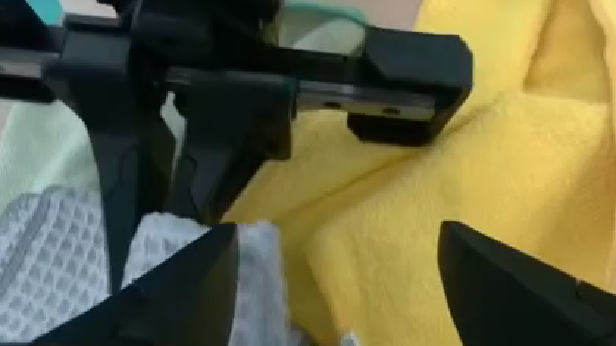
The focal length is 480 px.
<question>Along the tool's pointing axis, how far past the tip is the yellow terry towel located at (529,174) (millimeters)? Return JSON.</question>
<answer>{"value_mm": 56}</answer>
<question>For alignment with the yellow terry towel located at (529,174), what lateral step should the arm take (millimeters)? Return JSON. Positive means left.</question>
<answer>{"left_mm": -70}</answer>
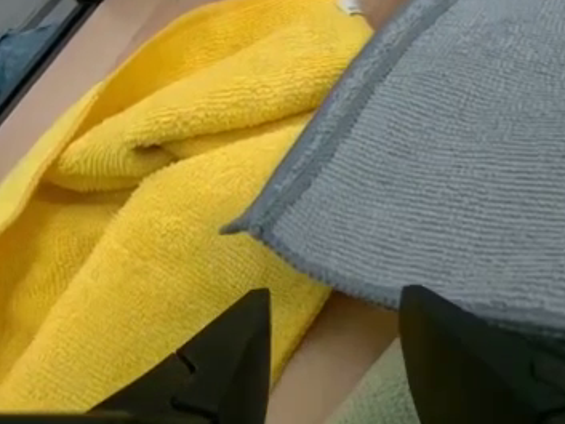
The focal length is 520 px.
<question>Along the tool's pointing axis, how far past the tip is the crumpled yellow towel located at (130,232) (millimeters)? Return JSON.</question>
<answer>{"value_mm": 60}</answer>
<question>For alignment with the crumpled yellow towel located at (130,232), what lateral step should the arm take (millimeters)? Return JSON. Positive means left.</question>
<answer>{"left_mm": 61}</answer>
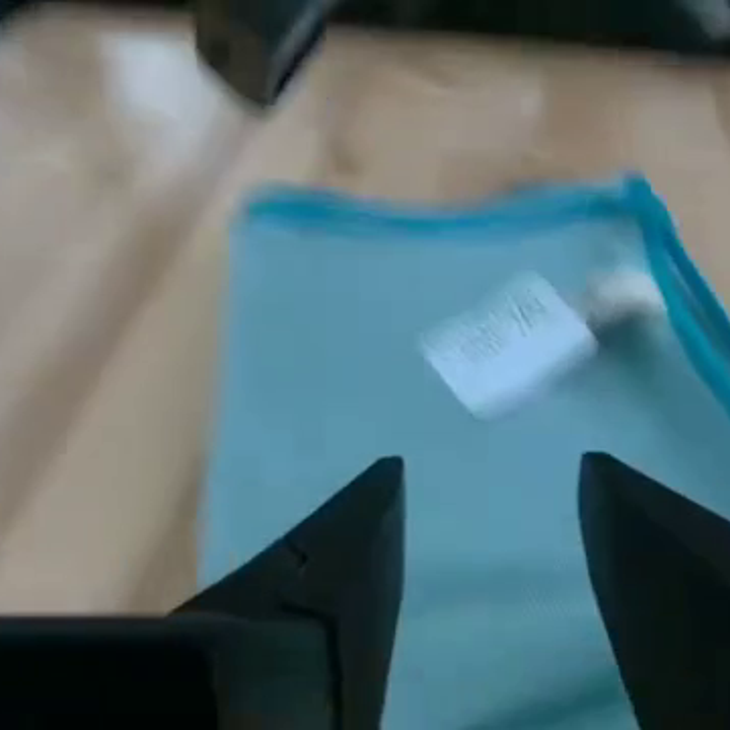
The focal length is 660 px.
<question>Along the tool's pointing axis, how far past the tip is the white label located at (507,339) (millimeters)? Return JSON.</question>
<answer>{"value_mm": 126}</answer>
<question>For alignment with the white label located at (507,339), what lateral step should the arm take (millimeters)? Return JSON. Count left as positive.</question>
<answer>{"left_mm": -18}</answer>
